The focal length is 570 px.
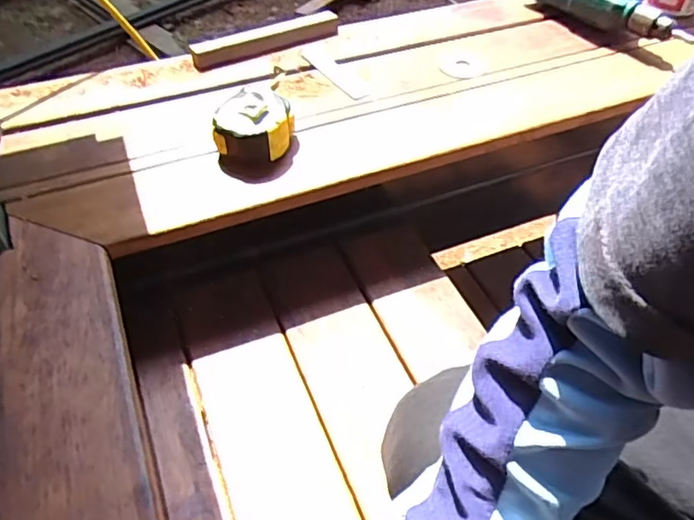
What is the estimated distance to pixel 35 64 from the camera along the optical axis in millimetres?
1932

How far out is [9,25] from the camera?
2128 millimetres

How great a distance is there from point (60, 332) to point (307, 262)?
0.878 ft

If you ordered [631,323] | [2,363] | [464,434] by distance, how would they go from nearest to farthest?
[631,323] < [464,434] < [2,363]

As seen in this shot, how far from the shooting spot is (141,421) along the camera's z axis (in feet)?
1.23

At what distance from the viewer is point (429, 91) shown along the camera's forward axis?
2.109 ft

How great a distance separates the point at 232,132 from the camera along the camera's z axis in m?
0.52

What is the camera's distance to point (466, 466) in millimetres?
267

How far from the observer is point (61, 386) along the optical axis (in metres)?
0.39

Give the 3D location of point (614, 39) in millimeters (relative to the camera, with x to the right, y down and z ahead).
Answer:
(329, -270, 702)

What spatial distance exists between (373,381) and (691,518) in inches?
10.30

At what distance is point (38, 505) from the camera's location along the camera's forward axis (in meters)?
0.34

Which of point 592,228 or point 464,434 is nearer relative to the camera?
point 592,228

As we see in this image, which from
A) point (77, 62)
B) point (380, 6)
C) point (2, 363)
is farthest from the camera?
point (380, 6)

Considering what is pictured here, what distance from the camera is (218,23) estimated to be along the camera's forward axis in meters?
2.15

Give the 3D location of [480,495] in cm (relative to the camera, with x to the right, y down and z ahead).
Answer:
(6.1, 10.7, 26.0)

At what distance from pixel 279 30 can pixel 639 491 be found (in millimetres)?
605

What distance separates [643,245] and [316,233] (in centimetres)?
45.6

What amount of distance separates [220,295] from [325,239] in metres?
0.13

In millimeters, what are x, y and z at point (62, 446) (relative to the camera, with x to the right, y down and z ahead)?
(-178, 117, 359)

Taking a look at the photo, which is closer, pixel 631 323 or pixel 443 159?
pixel 631 323

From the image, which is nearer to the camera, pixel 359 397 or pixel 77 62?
pixel 359 397

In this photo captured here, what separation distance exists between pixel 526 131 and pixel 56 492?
0.52 meters
